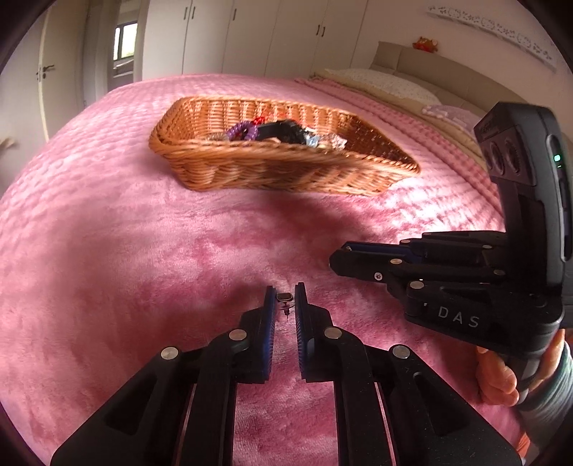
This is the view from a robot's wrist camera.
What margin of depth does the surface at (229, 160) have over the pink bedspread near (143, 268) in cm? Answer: 3.2
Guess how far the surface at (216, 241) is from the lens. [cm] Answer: 15.8
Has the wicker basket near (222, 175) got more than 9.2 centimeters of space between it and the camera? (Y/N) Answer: Y
